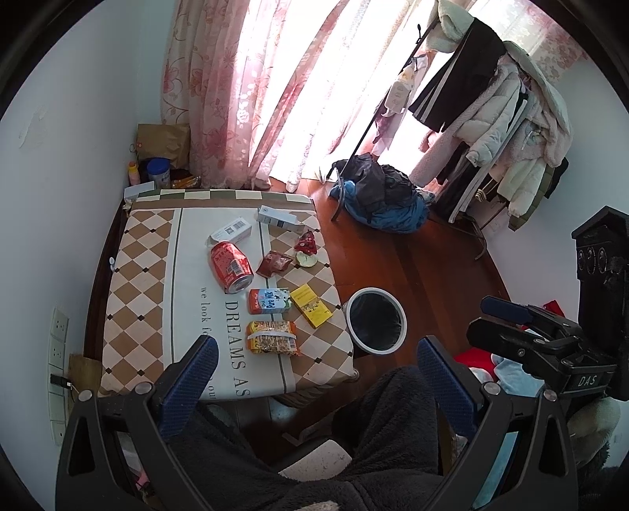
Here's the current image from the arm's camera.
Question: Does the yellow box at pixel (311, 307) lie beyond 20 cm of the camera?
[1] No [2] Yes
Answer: 2

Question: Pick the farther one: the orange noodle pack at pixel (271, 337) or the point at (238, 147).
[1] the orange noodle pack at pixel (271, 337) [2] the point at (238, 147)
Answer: 2

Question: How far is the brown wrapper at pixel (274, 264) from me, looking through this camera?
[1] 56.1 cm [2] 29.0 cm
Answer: 1

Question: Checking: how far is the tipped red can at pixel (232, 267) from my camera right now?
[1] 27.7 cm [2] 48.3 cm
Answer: 2

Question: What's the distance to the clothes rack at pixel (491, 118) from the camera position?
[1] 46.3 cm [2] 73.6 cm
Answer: 2

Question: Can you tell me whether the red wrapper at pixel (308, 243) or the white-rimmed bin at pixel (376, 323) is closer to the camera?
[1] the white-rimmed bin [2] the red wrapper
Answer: 2

